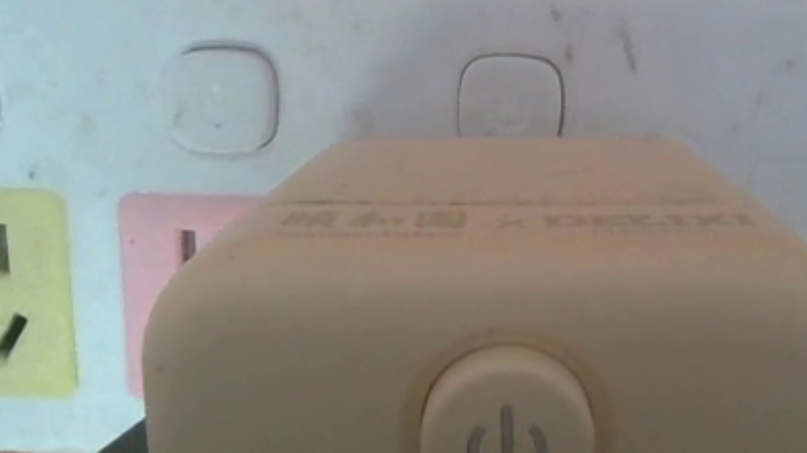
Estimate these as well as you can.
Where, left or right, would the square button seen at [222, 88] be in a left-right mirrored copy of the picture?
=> right
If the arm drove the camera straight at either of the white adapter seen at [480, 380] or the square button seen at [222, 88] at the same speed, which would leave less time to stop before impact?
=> the white adapter
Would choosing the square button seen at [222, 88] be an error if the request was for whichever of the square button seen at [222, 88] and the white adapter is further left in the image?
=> no
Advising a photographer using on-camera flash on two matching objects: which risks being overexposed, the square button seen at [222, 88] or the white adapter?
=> the white adapter
